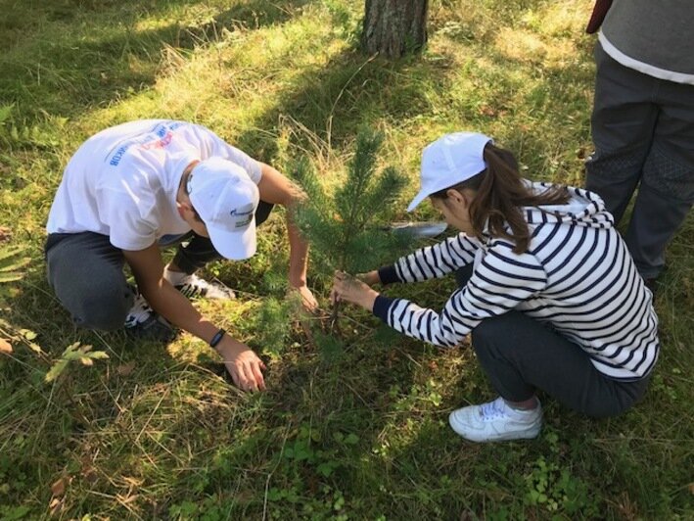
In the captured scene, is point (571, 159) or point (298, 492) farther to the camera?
point (571, 159)

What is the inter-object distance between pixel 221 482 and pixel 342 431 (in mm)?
483

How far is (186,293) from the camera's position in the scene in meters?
2.70

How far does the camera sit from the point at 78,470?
6.97 ft

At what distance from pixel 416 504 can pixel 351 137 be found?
2.23m

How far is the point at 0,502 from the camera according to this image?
207 centimetres

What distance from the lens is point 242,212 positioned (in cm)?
188

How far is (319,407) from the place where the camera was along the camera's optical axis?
2.25 m

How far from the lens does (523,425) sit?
2.13 metres

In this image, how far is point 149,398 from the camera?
7.61 feet

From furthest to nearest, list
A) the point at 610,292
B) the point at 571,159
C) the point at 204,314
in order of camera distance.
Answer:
the point at 571,159 → the point at 204,314 → the point at 610,292

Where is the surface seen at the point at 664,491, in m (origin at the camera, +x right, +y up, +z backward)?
(1.12, -0.81, -2.01)

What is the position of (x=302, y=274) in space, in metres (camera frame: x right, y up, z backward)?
(-0.20, -0.06, -2.57)

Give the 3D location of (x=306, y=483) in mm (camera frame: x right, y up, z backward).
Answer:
(-148, -819, -2096)

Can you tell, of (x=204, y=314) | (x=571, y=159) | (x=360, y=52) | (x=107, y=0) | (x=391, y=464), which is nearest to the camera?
(x=391, y=464)

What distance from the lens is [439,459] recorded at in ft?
6.98

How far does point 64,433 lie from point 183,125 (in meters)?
1.29

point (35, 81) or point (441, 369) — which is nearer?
point (441, 369)

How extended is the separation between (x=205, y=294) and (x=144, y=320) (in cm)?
31

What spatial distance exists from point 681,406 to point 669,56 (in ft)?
4.40

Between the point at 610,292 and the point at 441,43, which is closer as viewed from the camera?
the point at 610,292

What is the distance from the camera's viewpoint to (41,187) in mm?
3324

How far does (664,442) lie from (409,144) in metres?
2.07
